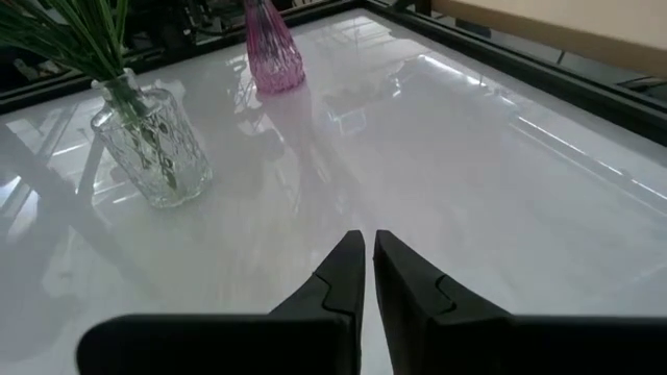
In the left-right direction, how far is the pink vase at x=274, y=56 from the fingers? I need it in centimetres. 8.7 centimetres to the left
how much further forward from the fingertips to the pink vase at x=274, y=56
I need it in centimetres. About 35.1 centimetres
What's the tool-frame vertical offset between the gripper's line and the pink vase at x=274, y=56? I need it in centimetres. 6.3 centimetres up
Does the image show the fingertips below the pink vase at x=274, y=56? Yes
